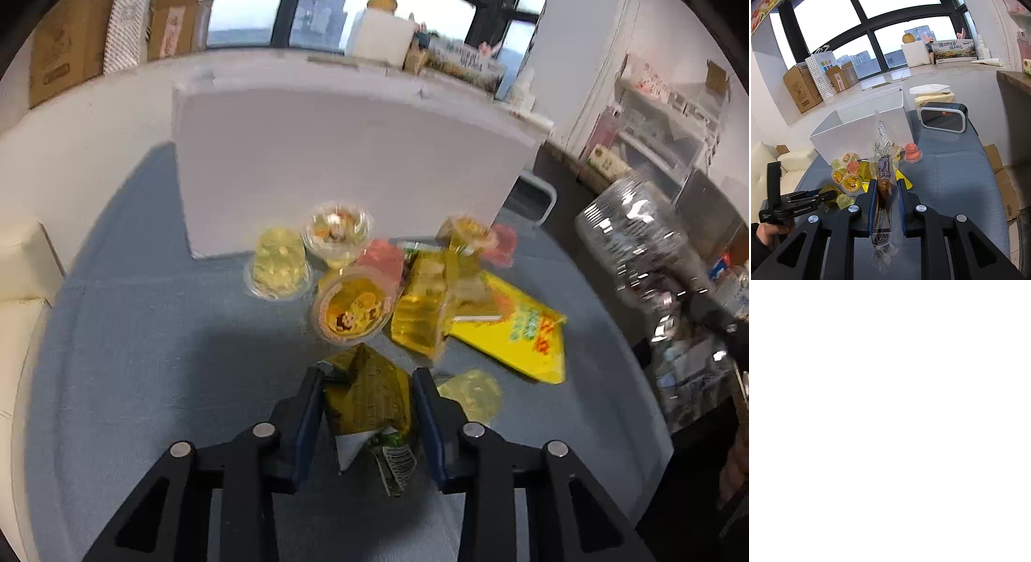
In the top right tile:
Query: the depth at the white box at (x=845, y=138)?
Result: 32.5 cm
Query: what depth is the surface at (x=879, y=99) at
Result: 46.6 cm
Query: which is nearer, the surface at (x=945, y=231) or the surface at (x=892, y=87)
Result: the surface at (x=945, y=231)
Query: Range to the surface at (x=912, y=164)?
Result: 29.6 cm
